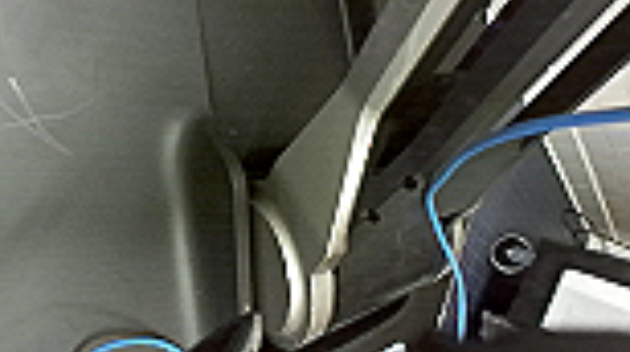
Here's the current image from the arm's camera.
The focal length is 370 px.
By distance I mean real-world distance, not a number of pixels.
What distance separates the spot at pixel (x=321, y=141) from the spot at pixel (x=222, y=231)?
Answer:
0.103 m
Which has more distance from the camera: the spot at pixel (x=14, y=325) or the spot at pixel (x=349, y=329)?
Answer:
the spot at pixel (x=349, y=329)
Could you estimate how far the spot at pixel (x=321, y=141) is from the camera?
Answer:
0.220 m
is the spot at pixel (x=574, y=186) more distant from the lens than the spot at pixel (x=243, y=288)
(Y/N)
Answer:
Y
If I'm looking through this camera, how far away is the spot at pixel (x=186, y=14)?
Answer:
0.271 m
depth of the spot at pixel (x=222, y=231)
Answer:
0.263 m
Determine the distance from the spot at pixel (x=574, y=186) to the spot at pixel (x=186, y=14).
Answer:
1.783 m
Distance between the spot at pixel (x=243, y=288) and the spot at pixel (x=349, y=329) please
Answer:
0.144 m
